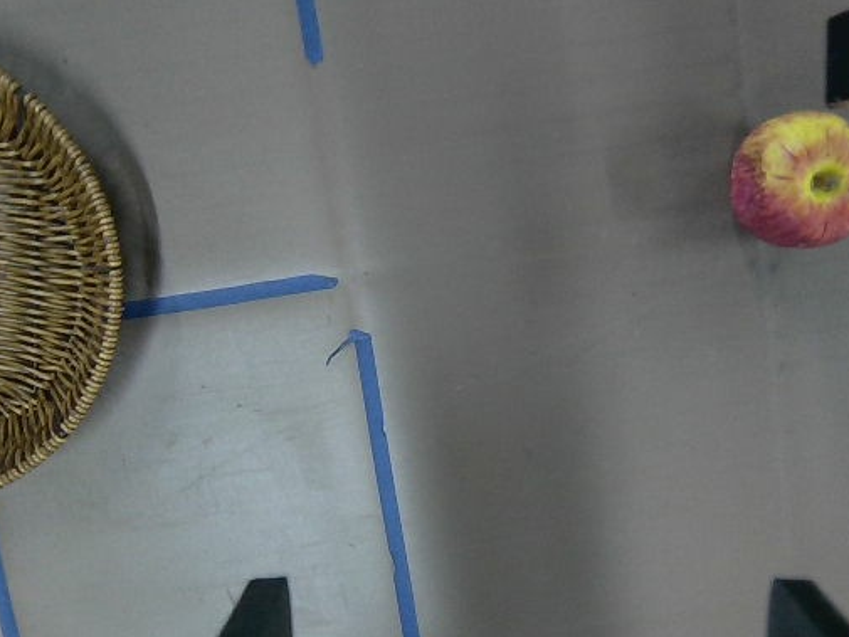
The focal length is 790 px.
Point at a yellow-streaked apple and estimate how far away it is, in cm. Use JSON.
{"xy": [804, 168], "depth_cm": 38.4}
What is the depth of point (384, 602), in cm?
46.8
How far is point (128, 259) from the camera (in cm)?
43.6
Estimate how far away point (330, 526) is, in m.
0.461
